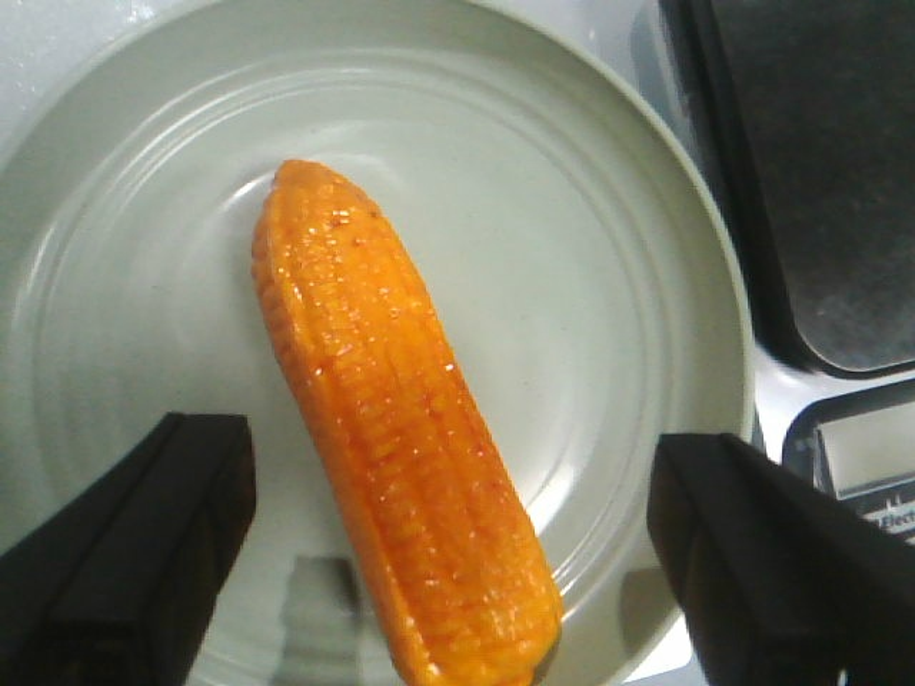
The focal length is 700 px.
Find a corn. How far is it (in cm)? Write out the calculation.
Location: (452, 563)
Edges: (322, 455), (473, 397)
Span in pixels = sqrt((473 - 322)^2 + (455 - 397)^2) = 162 px
Physical span ≈ 3.6 cm
Distance from the camera = focal length * physical span / span in pixels = 700 * 3.6 / 162 = 15.6 cm
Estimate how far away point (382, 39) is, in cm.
19.6
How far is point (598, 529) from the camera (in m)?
0.193
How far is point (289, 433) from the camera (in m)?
0.183
